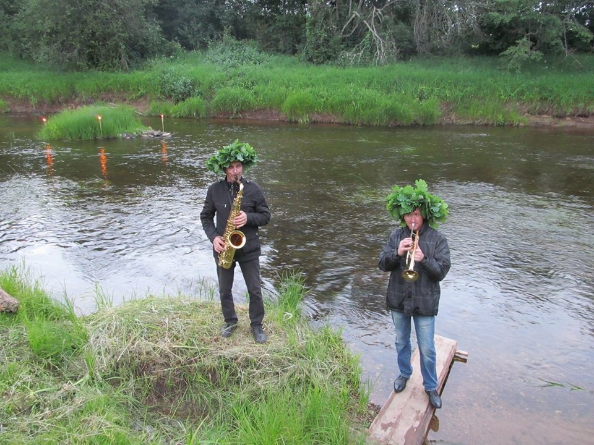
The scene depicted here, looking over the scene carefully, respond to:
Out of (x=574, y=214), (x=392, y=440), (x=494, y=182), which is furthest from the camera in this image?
(x=494, y=182)

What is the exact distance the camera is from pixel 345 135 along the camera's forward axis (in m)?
19.5

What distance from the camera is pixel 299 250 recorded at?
844 centimetres

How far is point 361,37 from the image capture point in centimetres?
3027

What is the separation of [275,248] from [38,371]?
4.58 metres

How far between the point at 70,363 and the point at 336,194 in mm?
7903

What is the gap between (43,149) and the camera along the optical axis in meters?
16.5

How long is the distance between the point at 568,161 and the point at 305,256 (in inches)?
410

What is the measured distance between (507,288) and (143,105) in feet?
78.3

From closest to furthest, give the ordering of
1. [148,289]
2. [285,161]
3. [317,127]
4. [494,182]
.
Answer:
[148,289]
[494,182]
[285,161]
[317,127]

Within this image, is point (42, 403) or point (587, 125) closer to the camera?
point (42, 403)

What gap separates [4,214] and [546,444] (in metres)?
10.1

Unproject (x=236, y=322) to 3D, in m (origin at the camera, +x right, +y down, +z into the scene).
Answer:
(-0.60, 0.99, 5.04)

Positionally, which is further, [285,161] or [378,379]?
[285,161]

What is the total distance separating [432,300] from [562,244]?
5367mm

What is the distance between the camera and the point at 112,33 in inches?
1154

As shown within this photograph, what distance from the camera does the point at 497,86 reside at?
76.3 ft

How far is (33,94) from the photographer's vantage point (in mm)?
27484

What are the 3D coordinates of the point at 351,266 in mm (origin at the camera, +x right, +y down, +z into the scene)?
(822, 672, 7762)

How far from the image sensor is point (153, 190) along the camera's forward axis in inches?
474

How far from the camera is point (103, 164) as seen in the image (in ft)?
47.5

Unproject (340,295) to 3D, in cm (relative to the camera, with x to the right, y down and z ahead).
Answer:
(58, 98, 684)

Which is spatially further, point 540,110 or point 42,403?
point 540,110
